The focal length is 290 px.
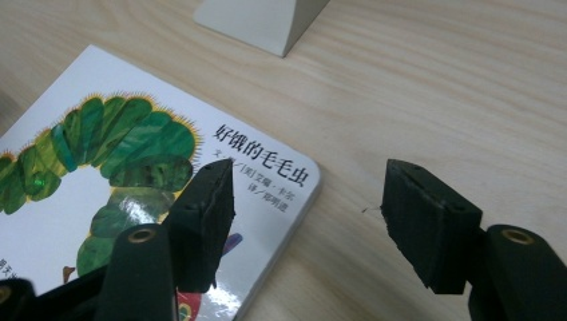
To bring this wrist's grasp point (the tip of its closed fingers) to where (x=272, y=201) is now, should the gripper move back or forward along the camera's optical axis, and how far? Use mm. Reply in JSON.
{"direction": "forward", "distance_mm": 20}

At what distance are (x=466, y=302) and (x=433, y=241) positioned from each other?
0.168 ft

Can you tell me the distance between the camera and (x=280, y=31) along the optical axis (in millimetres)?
181

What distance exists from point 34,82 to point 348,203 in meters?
0.243

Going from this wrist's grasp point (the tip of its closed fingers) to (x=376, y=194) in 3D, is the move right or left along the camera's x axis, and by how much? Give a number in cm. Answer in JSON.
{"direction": "right", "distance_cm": 3.3}

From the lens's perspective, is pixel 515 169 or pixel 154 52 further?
pixel 154 52

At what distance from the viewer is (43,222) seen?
147 mm

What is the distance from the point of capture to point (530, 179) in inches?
4.73

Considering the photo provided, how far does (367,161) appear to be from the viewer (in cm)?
13.8

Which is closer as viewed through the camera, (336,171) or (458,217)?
(458,217)

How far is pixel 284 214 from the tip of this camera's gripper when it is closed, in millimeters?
26

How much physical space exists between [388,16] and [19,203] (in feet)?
0.753

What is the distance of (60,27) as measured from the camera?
0.235 metres

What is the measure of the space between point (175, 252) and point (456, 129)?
13.1 centimetres

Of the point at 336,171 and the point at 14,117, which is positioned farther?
the point at 14,117

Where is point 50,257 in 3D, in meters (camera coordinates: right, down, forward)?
(-0.112, 0.047, 0.139)

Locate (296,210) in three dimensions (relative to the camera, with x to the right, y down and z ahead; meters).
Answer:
(0.006, 0.022, 0.130)

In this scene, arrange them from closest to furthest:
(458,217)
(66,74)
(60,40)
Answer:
1. (458,217)
2. (66,74)
3. (60,40)

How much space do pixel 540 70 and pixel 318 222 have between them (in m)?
0.128

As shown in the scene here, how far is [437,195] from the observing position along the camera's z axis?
72 mm

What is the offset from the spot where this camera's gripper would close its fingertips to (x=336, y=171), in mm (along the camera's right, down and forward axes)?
(17, -1, 27)

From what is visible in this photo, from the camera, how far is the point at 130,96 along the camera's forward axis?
0.169m

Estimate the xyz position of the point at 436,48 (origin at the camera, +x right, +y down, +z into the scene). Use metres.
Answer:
(0.082, -0.059, 0.154)

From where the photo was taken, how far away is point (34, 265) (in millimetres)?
139

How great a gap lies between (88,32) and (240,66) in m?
0.140

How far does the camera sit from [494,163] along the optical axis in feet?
0.412

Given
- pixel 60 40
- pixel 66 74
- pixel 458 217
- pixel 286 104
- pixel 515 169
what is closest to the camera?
pixel 458 217
